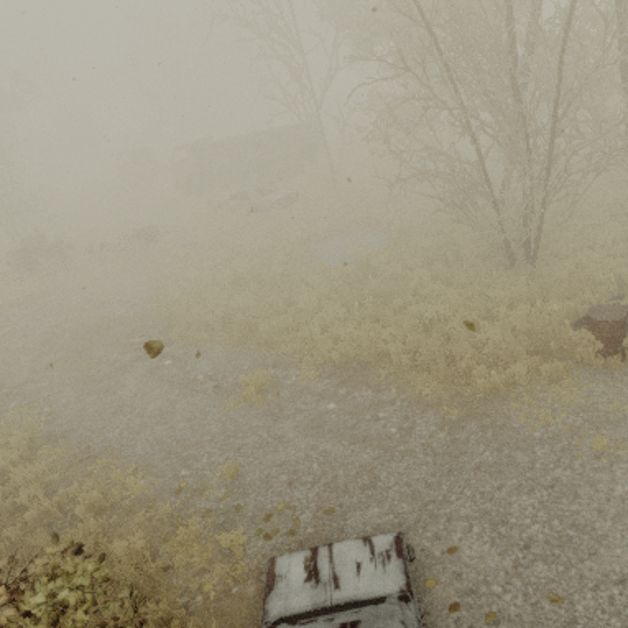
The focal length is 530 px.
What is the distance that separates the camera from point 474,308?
1103cm

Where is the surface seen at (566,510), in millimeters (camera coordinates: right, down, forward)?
(3128, 2425, 6416)

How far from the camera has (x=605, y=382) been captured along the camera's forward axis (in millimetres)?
8230

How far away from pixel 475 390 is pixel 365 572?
4.43m

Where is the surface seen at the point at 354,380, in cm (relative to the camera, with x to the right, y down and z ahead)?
(81, 130, 1034)

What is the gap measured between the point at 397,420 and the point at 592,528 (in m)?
3.50

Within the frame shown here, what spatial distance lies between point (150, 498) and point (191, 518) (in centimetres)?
100

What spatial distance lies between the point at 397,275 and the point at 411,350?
142 inches

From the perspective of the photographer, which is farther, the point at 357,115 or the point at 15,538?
the point at 357,115

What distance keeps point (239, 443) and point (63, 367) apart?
275 inches

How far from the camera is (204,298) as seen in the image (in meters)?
15.4

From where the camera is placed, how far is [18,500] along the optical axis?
8.92 meters

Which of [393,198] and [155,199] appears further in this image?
[155,199]

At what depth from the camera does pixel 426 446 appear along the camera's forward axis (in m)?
8.26

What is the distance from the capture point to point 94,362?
13.9 metres

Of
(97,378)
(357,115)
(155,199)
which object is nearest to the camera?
(97,378)

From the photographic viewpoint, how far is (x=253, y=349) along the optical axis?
12473mm

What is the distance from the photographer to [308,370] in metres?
11.1

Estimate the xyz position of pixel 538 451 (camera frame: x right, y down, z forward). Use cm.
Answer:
(319, 194, 735)

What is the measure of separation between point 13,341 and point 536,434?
15.4 metres

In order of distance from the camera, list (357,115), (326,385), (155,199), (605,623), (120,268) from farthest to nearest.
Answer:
(357,115) → (155,199) → (120,268) → (326,385) → (605,623)
